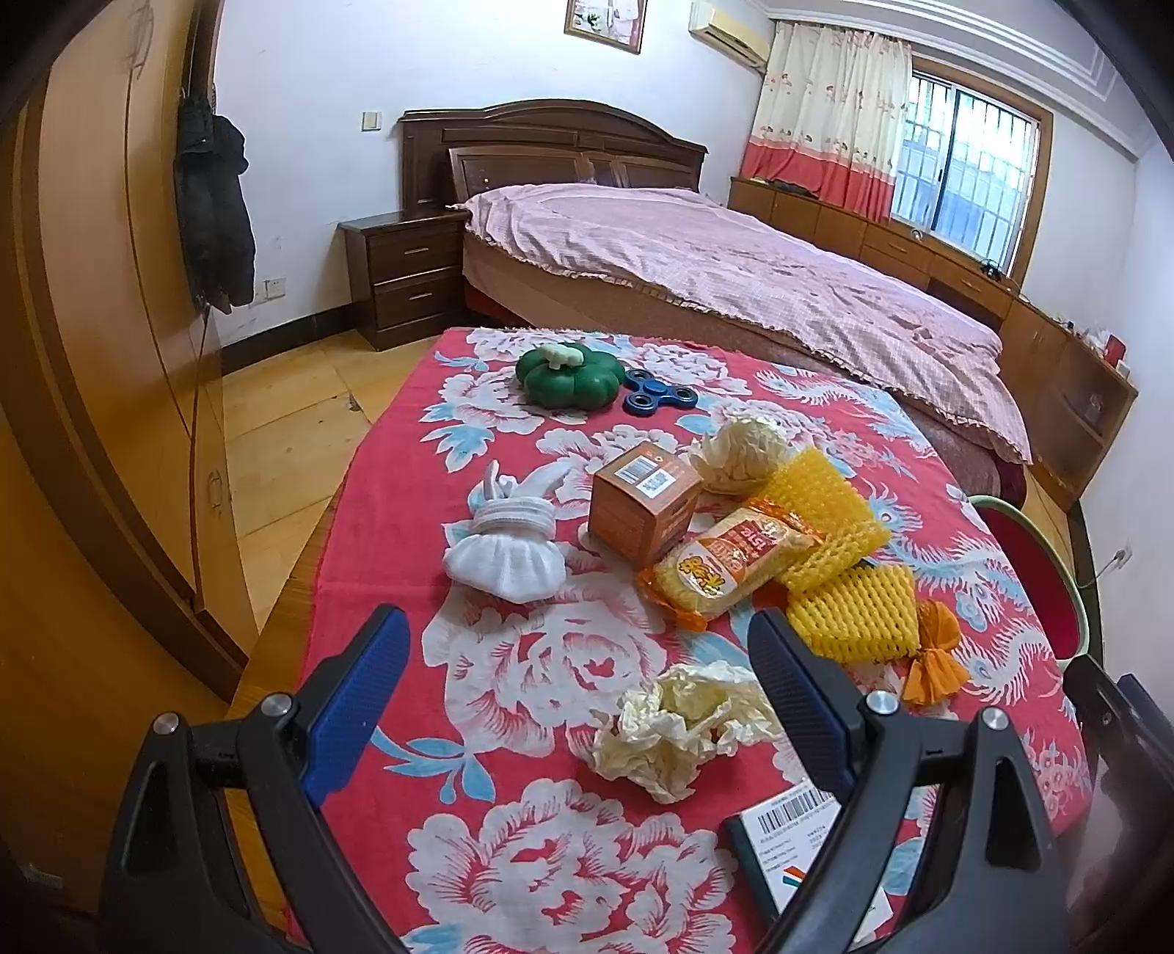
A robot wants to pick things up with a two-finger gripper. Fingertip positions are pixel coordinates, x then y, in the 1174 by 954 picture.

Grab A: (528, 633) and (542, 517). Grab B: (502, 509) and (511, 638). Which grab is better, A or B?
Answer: A

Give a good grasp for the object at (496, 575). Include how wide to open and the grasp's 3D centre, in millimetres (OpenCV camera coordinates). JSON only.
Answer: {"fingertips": [[426, 572], [583, 563]], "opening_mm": 85, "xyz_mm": [-41, 44, 235]}

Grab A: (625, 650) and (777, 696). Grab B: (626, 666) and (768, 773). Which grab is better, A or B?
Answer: B

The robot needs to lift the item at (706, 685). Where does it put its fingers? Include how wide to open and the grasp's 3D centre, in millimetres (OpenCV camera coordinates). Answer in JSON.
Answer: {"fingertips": [[602, 700], [768, 757]], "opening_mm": 77, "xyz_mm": [43, 102, 163]}

